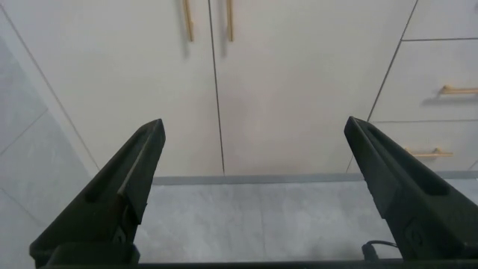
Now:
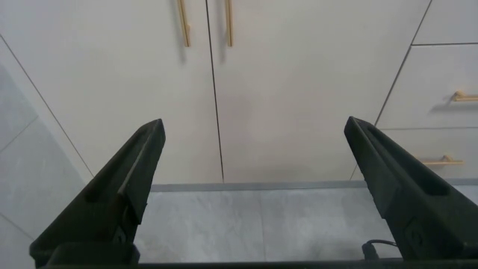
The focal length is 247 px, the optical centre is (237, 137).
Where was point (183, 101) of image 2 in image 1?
[186, 95]
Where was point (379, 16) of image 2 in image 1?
[370, 14]
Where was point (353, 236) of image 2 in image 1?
[349, 227]
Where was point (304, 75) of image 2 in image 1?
[300, 70]
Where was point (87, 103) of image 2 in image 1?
[94, 97]
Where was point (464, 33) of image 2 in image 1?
[450, 30]
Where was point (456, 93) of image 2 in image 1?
[445, 86]
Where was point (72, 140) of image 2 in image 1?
[79, 133]
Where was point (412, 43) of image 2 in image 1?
[402, 39]
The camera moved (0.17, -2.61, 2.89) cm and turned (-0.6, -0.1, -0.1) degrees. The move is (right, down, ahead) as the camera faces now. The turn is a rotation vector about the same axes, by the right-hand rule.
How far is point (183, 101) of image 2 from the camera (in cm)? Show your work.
Same point in image 1: (186, 95)
Lens distortion: small
Corrected for the turn = (186, 95) rotated by (0.6, 0.1, 0.1) degrees = (186, 92)
Parallax in y = 92 - 101 = -9 px, too small to triangulate
Estimated depth ≈ 57.5 cm
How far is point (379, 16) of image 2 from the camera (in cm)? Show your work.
Same point in image 1: (370, 14)
Lens distortion: small
Corrected for the turn = (370, 14) rotated by (0.6, 0.1, 0.1) degrees = (371, 11)
Parallax in x = 371 - 379 = -8 px, too small to triangulate
Estimated depth ≈ 46.6 cm
